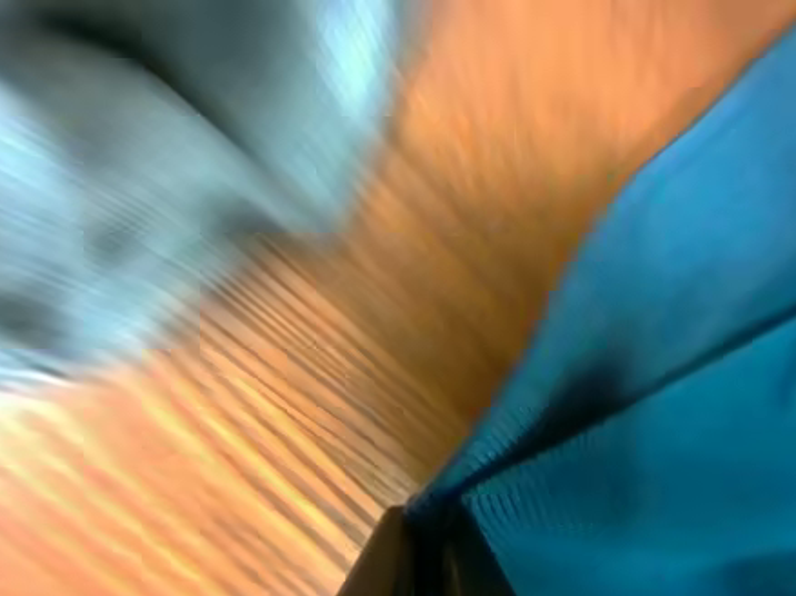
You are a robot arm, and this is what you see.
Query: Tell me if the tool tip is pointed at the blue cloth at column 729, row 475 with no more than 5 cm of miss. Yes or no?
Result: no
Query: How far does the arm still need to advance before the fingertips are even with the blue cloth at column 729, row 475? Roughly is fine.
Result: about 3 cm
